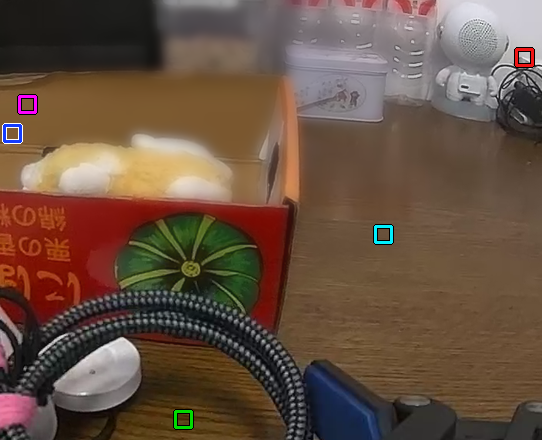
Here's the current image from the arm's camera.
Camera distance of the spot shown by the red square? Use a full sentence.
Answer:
In camera coordinates, the spot shown by the red square has a depth of 642 mm.
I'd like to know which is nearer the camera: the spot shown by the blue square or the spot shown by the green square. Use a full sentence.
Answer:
Between the spot shown by the blue square and the spot shown by the green square, the one closer to the camera is the spot shown by the green square.
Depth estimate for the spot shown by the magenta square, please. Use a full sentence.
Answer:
In this image, the depth of the spot shown by the magenta square is roughly 426 mm.
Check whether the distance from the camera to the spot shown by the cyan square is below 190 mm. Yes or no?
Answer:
no
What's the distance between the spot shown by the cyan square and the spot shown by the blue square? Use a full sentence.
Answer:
The spot shown by the blue square lies at a distance from the spot shown by the cyan square of about 306 mm.
